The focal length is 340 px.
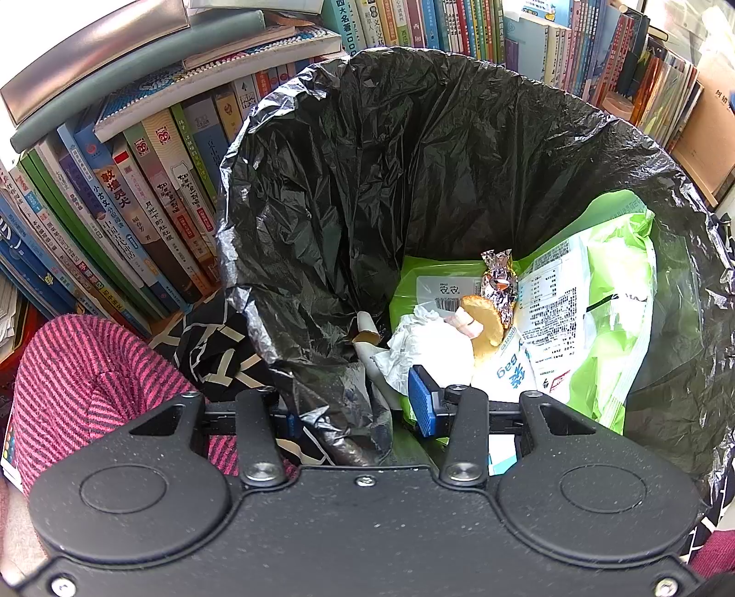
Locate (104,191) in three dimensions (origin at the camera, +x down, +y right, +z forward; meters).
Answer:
(-0.079, -0.210, 0.207)

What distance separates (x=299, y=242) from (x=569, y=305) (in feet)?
0.561

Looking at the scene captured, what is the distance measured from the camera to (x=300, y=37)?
203 millimetres

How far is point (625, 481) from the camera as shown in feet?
0.156

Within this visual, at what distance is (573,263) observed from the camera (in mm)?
204

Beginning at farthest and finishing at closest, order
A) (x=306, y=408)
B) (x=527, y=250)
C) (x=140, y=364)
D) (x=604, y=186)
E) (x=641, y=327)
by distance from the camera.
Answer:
1. (x=527, y=250)
2. (x=604, y=186)
3. (x=140, y=364)
4. (x=641, y=327)
5. (x=306, y=408)

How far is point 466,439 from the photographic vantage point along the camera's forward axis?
0.238ft

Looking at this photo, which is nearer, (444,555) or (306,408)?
(444,555)

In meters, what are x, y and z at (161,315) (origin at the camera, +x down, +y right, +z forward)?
(0.028, -0.233, 0.339)

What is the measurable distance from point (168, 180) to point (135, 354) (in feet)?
0.502

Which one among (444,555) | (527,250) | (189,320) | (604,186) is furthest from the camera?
(189,320)

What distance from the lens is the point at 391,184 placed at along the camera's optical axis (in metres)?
0.247

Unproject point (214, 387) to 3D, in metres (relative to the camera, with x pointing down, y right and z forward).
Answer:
(0.093, -0.145, 0.296)

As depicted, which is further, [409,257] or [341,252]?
[409,257]

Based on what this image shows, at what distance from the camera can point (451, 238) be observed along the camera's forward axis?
29.4cm

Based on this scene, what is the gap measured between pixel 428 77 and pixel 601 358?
0.689 ft

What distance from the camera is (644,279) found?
0.150 metres

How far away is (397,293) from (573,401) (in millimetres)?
176

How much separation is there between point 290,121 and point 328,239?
0.081 meters

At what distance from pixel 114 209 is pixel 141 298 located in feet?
0.384

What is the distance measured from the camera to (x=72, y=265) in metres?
0.216

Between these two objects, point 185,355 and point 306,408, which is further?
point 185,355

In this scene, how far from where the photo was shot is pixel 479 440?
7.2 cm
